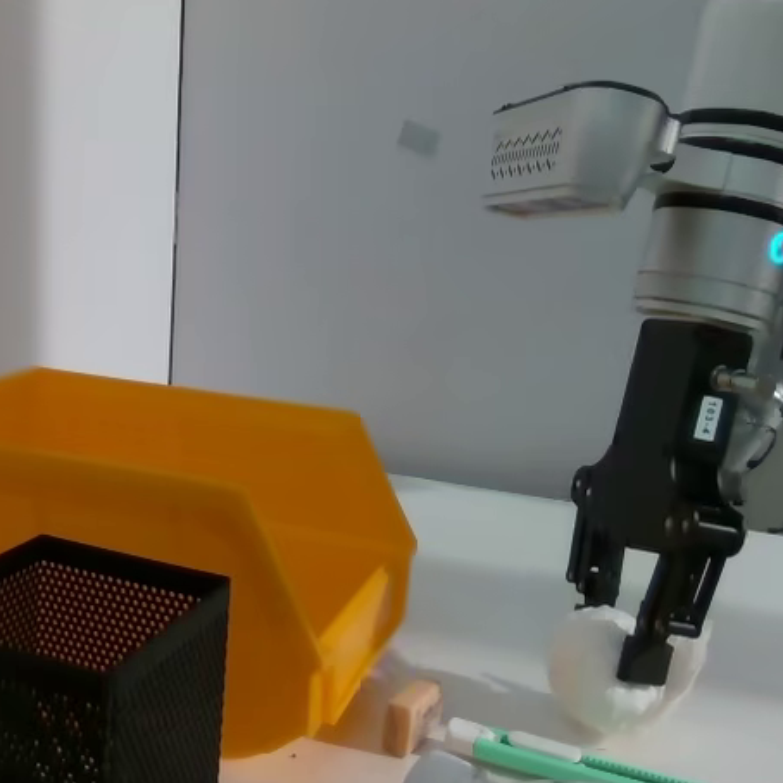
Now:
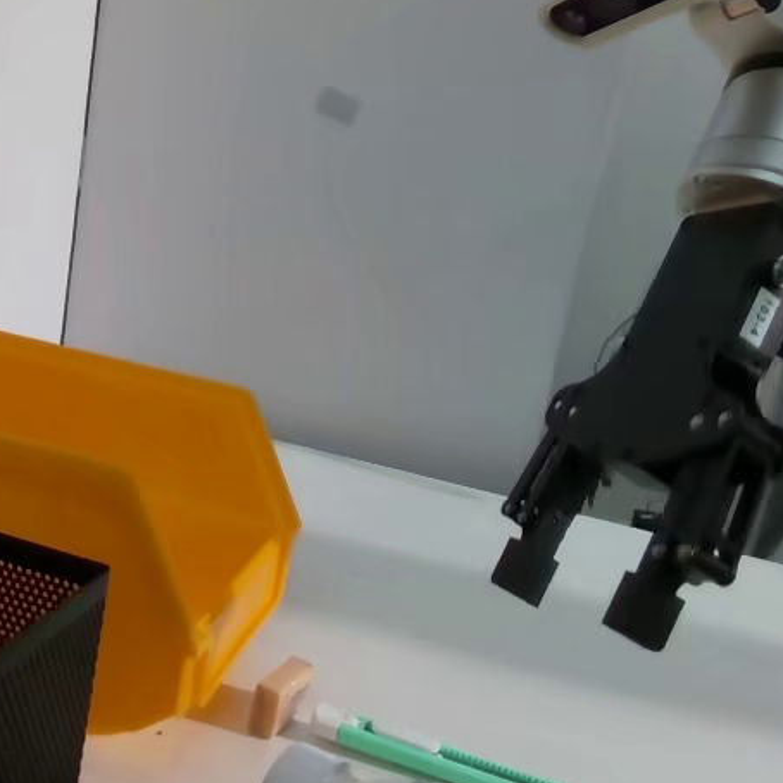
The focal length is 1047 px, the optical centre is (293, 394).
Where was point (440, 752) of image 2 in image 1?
[582, 761]
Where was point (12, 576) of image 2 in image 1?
[139, 595]
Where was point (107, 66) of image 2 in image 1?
[195, 123]
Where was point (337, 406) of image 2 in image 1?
[445, 432]
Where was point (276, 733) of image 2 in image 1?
[411, 751]
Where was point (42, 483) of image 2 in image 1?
[160, 510]
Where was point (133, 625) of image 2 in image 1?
[258, 643]
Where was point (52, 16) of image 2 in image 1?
[139, 81]
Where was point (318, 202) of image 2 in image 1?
[409, 232]
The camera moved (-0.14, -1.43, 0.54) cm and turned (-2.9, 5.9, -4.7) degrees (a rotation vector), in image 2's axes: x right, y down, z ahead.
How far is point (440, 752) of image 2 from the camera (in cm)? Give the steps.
Same point in image 1: (582, 761)
Lens distortion: small
Without the rotation = (582, 761) rotated by (2.9, -5.9, 4.7) degrees = (438, 713)
Disparity in y = 713 − 752 = -39 px
Pixels from centre = 713 − 394 = 319 px
Depth = (focal length × move down − pixels from centre × move ahead) ÷ disparity = (1047 × (-1.43) − 319 × 0.54) ÷ (-39) = (-1497.21 − 172.26) ÷ (-39) = -1669.47 ÷ (-39) = 42.8 cm
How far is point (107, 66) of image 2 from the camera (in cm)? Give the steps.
Same point in image 1: (195, 123)
Lens distortion: small
Without the rotation = (195, 123) rotated by (2.9, -5.9, 4.7) degrees = (108, 50)
Disparity in y = 50 − 66 = -16 px
Pixels from centre = 50 − 394 = -344 px
Depth = (focal length × move down − pixels from centre × move ahead) ÷ disparity = (1047 × (-1.43) − (-344) × 0.54) ÷ (-16) = (-1497.21 − (-185.76)) ÷ (-16) = -1311.45 ÷ (-16) = 82.0 cm
